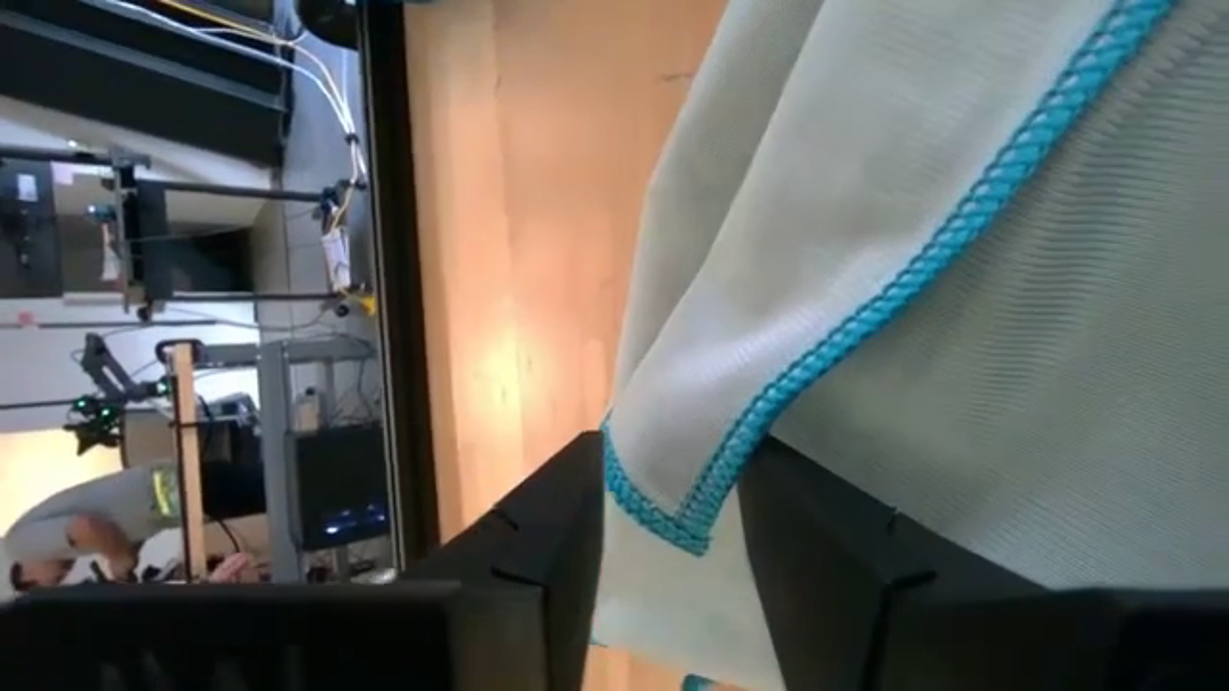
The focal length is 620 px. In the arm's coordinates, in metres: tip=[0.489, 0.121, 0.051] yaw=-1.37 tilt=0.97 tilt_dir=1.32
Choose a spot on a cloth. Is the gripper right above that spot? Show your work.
Cloth: at (932, 288)
Going straight down, the gripper lands at: (677, 459)
Gap right in the image ≈ 0.030 m
Gap up in the image ≈ 0.029 m
Image right, in the arm's axes = (cos(yaw), sin(yaw)) = (cos(-1.37), sin(-1.37)) = (0.199, -0.980)
Image up, in the arm's axes = (-sin(yaw), cos(yaw)) = (0.980, 0.199)
Move = gap right × image right + gap up × image up = 0.030 × (0.199, -0.980) + 0.029 × (0.980, 0.199) = (0.034, -0.024) m
Target = tip + move = (0.489, 0.121) + (0.034, -0.024) = (0.523, 0.097) m
Distance to move = √(0.034² + (-0.024)²) = 0.042 m
Lined up (within 0.02 m)? 0.042 ≥ 0.02, so no
